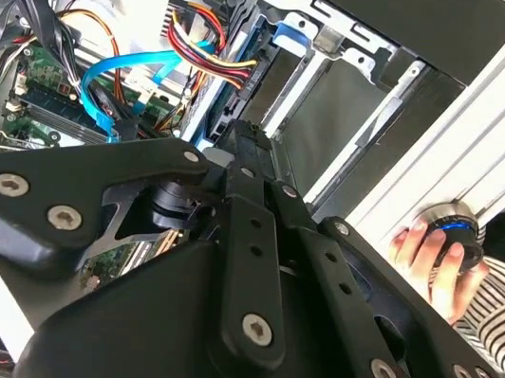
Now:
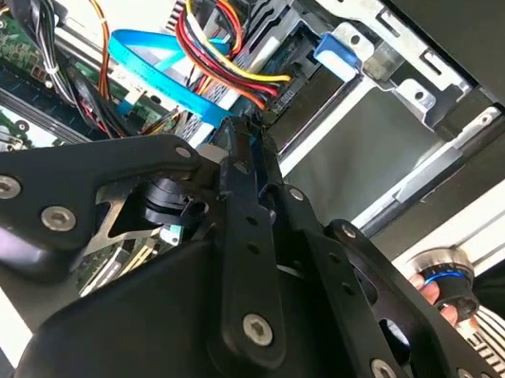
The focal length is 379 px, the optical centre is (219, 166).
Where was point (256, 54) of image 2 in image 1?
[231, 47]
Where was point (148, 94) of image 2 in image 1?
[157, 95]
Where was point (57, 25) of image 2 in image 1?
[74, 46]
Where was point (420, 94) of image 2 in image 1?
[362, 58]
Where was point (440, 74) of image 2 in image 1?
[369, 41]
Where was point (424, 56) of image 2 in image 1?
[354, 29]
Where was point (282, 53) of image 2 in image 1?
[254, 43]
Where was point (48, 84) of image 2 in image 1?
[73, 97]
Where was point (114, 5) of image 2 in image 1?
[119, 22]
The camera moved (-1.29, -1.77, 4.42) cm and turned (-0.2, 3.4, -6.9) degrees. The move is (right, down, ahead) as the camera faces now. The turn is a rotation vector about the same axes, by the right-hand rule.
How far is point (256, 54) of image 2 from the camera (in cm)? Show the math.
Match in image 1: (231, 47)
Lens distortion: small
With the camera's turn undone = (231, 47) rotated by (0.2, -3.4, 6.9) degrees = (223, 47)
Disparity in x = 223 - 256 = -33 px
Pixels from centre = 223 - 219 = 4 px
Depth = (focal length * move right - pixels from centre * move ahead) / disparity = (379 * (-1.29) - 4 * 4.42) / (-33) = (-488.91 - 17.68) / (-33) = -506.59 / (-33) = 15.4 cm
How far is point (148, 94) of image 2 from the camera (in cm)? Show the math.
Match in image 1: (157, 95)
Lens distortion: small
With the camera's turn undone = (157, 95) rotated by (0.2, -3.4, 6.9) degrees = (143, 84)
Disparity in y = 84 - 94 = -10 px
Pixels from centre = 84 - 166 = -82 px
Depth = (focal length * move down - pixels from centre * move ahead) / disparity = (379 * (-1.77) - (-82) * 4.42) / (-10) = (-670.83 - (-362.44)) / (-10) = -308.39 / (-10) = 30.8 cm
